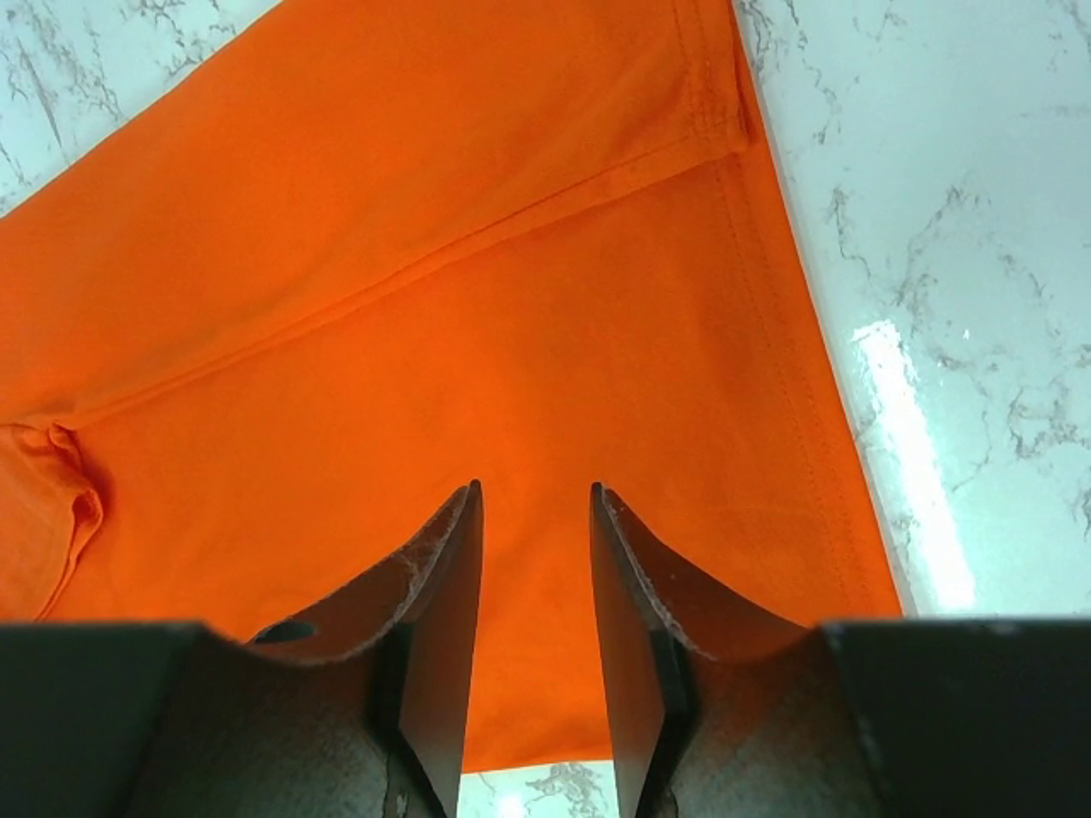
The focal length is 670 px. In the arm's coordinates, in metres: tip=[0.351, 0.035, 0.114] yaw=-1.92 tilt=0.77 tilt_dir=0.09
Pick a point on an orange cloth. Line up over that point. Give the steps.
Orange cloth: at (418, 247)
Spot straight below the gripper: (641, 421)
Error right in the image ≈ -0.086 m
Error up in the image ≈ 0.063 m
Image right, in the arm's axes = (cos(yaw), sin(yaw)) = (cos(-1.92), sin(-1.92)) = (-0.342, -0.940)
Image up, in the arm's axes = (-sin(yaw), cos(yaw)) = (0.940, -0.342)
Move = error right × image right + error up × image up = -0.086 × (-0.342, -0.940) + 0.063 × (0.940, -0.342) = (0.089, 0.059) m
Goal = tip + move = (0.351, 0.035) + (0.089, 0.059) = (0.440, 0.094) m
Length of the move = √(0.089² + 0.059²) = 0.107 m
Lined up before the move (within 0.02 m)? 0.107 ≥ 0.02, so no
